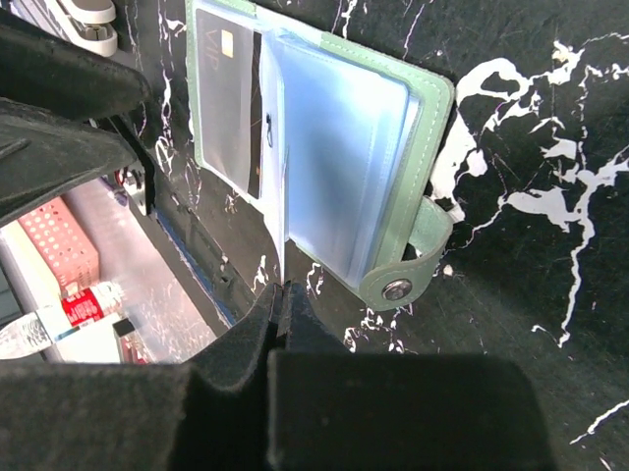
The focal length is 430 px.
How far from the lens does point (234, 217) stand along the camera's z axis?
0.919 ft

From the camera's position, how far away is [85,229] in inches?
29.51

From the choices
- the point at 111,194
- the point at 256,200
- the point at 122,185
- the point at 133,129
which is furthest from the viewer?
the point at 111,194

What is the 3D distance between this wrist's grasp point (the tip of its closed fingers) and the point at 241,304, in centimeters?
19.5

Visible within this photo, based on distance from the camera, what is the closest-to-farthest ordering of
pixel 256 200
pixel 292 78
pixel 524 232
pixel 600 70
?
pixel 600 70 < pixel 524 232 < pixel 292 78 < pixel 256 200

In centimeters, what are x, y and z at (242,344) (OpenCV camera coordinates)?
(-1.5, 2.2, 8.6)

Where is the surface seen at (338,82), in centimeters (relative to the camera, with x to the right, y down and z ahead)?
(0.9, -5.5, 15.4)

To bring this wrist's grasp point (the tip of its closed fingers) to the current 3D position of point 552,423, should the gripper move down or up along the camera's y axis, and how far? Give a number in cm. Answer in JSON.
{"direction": "down", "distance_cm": 4.7}

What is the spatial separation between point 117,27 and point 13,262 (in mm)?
2496

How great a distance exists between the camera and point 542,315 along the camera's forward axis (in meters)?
0.138

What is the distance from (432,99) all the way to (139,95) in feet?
0.410

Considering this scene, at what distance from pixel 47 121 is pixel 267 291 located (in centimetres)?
9.9

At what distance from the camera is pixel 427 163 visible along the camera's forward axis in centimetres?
14.3

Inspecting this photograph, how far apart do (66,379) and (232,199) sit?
0.245 m

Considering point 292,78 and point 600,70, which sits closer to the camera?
point 600,70

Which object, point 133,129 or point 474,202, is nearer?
point 474,202

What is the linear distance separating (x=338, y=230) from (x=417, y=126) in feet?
0.194

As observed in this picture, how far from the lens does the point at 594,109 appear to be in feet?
0.350

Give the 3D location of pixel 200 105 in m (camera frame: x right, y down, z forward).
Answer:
(-0.064, -0.074, 0.240)

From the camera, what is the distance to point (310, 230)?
0.196 m

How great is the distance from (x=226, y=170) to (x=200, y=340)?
262 mm

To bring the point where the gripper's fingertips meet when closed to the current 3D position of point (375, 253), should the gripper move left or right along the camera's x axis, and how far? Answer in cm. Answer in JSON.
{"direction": "right", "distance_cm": 3.6}

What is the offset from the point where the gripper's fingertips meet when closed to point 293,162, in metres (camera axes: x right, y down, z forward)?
(0.002, -0.051, 0.038)

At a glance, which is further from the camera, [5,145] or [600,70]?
[5,145]

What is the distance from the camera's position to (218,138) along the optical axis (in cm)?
23.9

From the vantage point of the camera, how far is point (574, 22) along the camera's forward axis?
10.3 cm

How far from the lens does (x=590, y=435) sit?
5.51 inches
